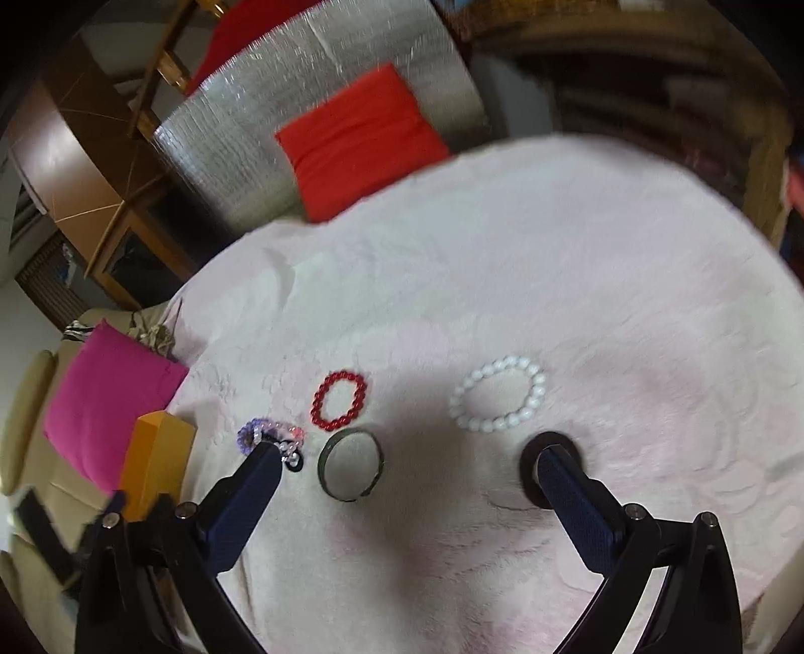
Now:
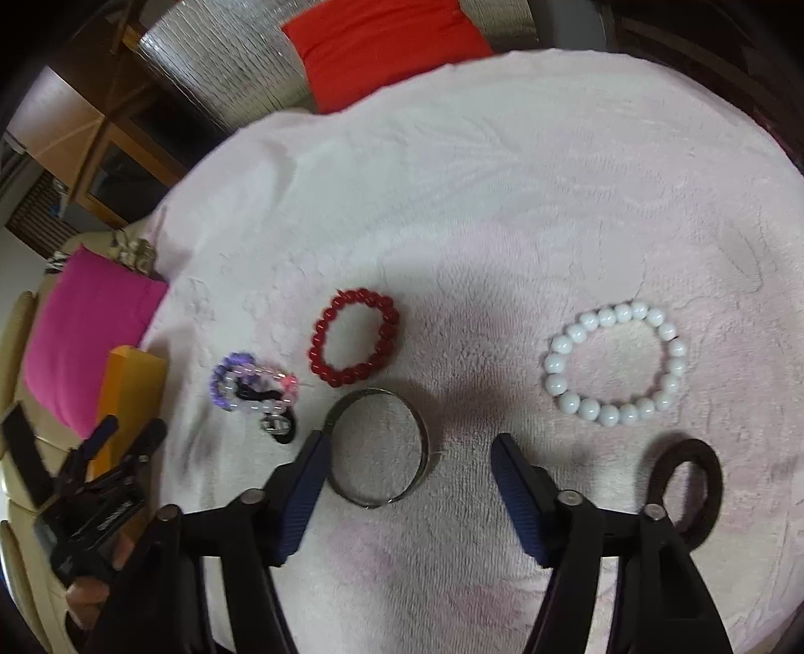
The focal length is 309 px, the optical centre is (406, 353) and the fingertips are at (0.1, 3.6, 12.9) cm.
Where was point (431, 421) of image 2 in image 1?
[385, 445]
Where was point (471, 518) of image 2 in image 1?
[410, 501]
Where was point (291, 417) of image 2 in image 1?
[299, 454]
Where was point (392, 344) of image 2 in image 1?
[363, 402]
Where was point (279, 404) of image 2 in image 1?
[292, 445]
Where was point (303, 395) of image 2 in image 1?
[307, 439]
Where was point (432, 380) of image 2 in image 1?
[386, 421]
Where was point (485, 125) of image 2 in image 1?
[428, 241]
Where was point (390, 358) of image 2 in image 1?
[361, 411]
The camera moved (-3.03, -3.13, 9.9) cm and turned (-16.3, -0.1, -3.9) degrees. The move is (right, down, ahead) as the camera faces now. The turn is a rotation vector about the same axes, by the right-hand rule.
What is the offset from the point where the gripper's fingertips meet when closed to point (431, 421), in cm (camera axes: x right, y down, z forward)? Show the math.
Same point in image 1: (385, 445)
Lens distortion: small
Corrected for the turn = (385, 445) rotated by (16.3, 0.1, 3.9) degrees = (383, 353)
Shift in y = 353 − 421 = -68 px
Pixels from centre = 353 − 353 = 0 px
Depth = (focal length × move down − pixels from centre × move ahead) / shift = (309 × (-3.13) − 0 × 9.9) / (-68) = (-967.17 − 0) / (-68) = -967.17 / (-68) = 14.2 cm
Right of the camera = (x − centre x) × depth / focal length = (431 − 406) × 14.2 / 309 = 1.1 cm
Down from the camera = (y − centre y) × depth / focal length = (421 − 353) × 14.2 / 309 = 3.1 cm
Offset = (right, down, depth) − fingertips = (1.1, 3.1, 14.2) − (0.1, 3.6, 12.9) = (1.0, -0.5, 1.3) cm
Would the fingertips close on that exact spot? maybe
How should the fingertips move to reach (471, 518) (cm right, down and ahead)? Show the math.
Same point in image 1: (410, 501)
Lens distortion: noticeable, but triangulation still works here
Corrected for the turn = (410, 501) rotated by (16.3, 0.1, 3.9) degrees = (404, 404)
Shift in y = 404 − 518 = -114 px
Pixels from centre = 404 − 353 = 51 px
Depth = (focal length × move down − pixels from centre × move ahead) / shift = (309 × (-3.13) − 51 × 9.9) / (-114) = (-967.17 − 504.9) / (-114) = -1472.07 / (-114) = 12.9 cm
Right of the camera ≈ 3.1 cm
Down from the camera ≈ 7.7 cm
Offset = (right, down, depth) − fingertips = (3.1, 7.7, 12.9) − (0.1, 3.6, 12.9) = (3.0, 4.1, 0.0) cm
Would the fingertips close on that exact spot? no
